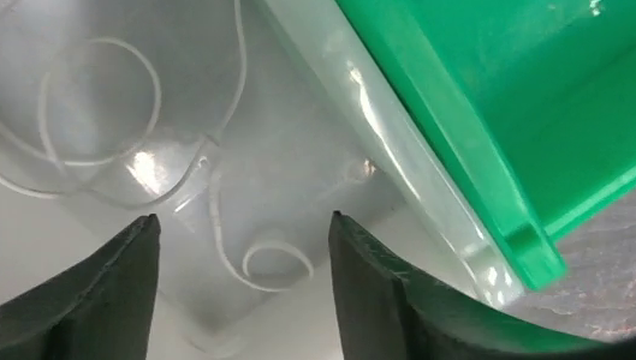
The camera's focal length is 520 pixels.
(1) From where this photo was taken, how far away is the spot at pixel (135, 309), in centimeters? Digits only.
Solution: 11.2
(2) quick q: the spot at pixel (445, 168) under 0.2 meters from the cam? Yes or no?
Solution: Yes.
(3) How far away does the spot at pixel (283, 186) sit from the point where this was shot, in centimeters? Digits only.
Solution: 19.6
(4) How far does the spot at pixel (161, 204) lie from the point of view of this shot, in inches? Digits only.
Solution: 7.4
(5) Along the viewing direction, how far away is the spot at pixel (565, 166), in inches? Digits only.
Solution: 7.1
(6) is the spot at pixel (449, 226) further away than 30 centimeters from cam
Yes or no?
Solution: No.
